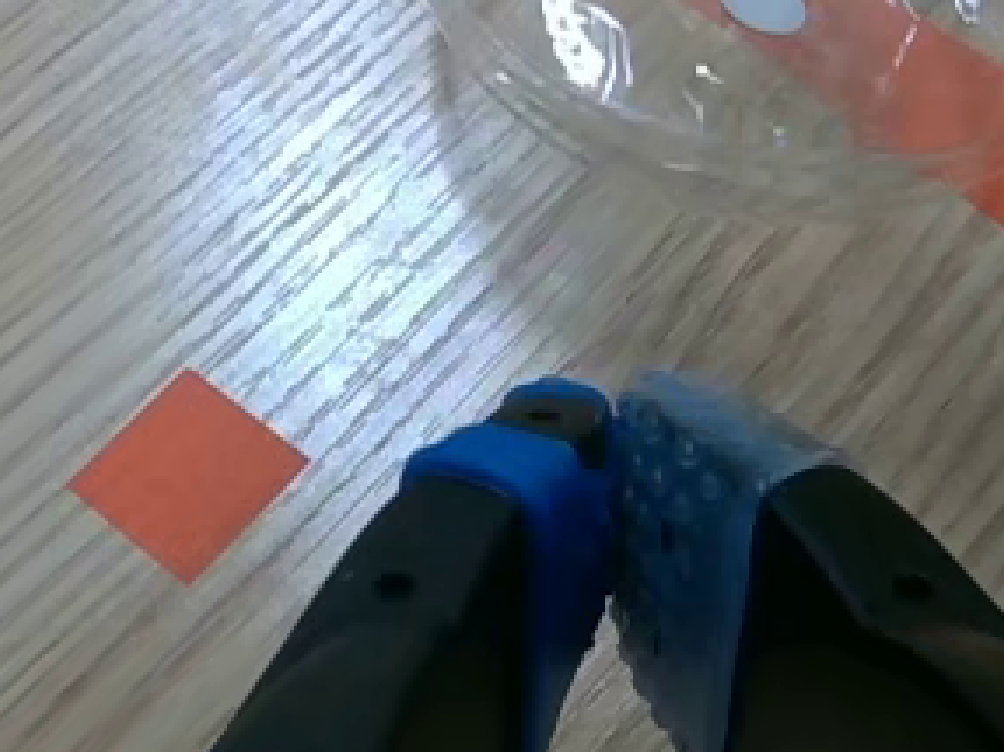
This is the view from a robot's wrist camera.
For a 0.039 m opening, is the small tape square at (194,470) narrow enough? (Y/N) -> Y.
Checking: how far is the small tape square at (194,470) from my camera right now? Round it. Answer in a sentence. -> Measured from the camera, the small tape square at (194,470) is 0.16 m away.
